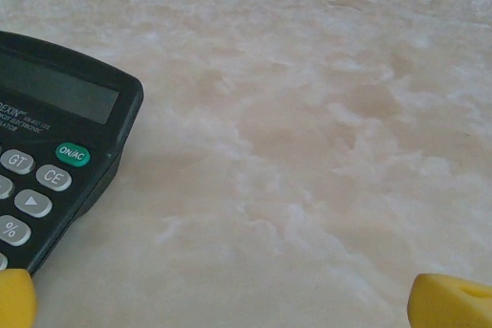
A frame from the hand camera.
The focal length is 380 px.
Q: Left or right: which way must the jaws travel to line up with the black desk calculator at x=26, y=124?
A: Left
Q: What advance is still needed to bring the fingertips level with the black desk calculator?
A: Approx. 106 mm
